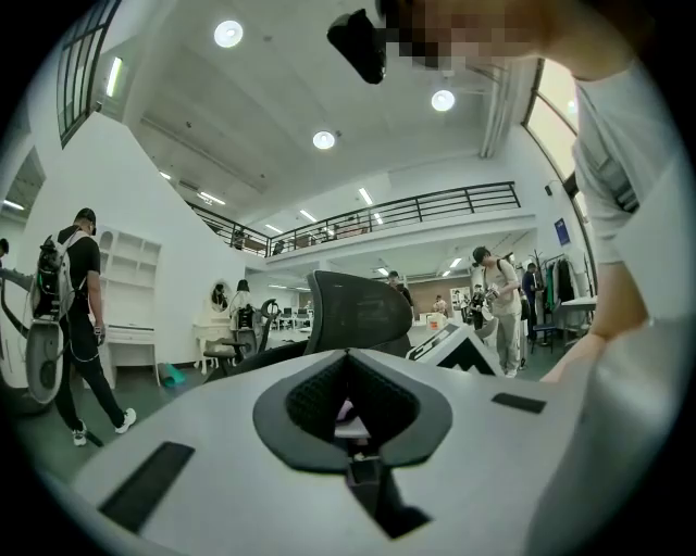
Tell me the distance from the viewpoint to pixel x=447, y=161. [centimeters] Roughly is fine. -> 348 centimeters
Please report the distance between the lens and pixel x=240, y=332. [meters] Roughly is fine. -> 2.19 meters
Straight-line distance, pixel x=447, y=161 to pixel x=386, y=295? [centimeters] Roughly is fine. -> 512 centimeters
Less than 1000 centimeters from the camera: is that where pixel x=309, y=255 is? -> yes
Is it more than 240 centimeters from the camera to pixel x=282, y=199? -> yes
